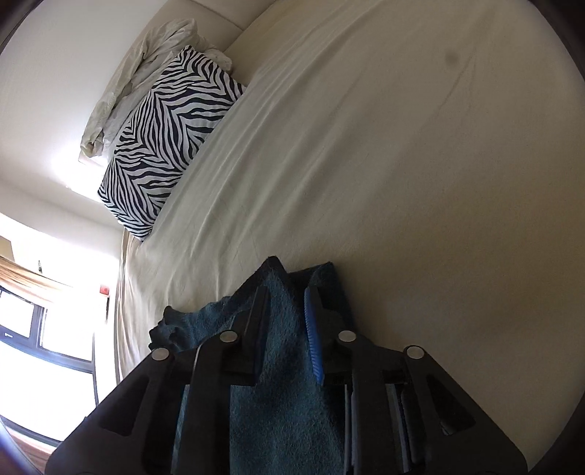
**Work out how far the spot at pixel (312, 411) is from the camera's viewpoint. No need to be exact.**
Depth: 11 cm.

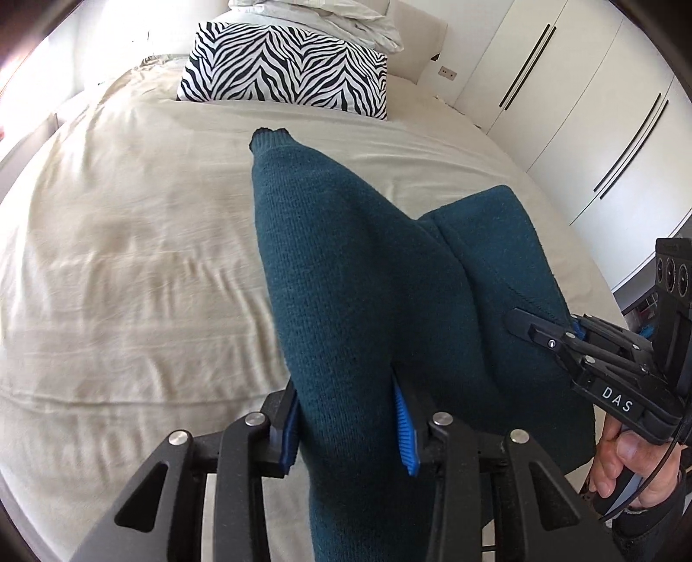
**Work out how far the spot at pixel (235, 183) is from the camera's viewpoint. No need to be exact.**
Depth: 31 cm.

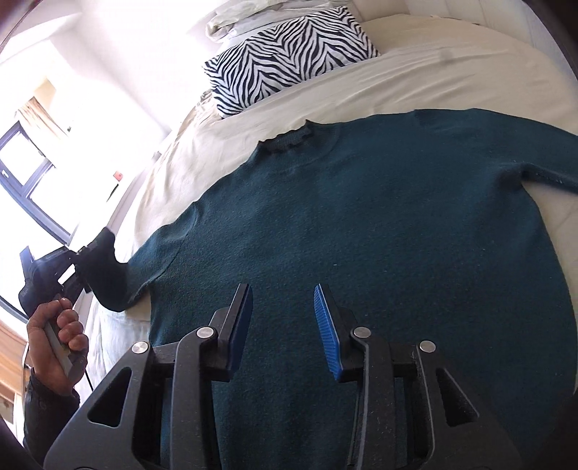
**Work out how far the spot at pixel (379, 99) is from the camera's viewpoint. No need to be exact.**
Depth: 34 cm.

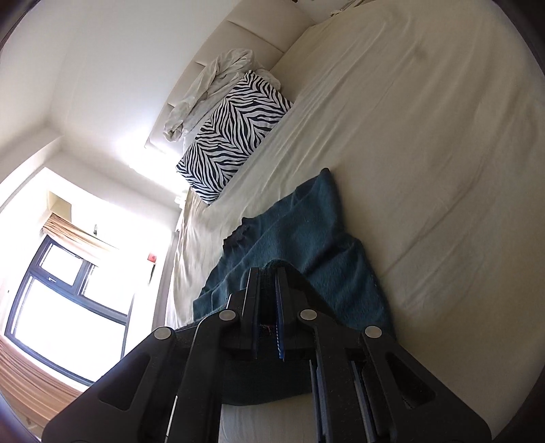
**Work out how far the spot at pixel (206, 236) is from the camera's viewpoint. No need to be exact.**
Depth: 81 cm.

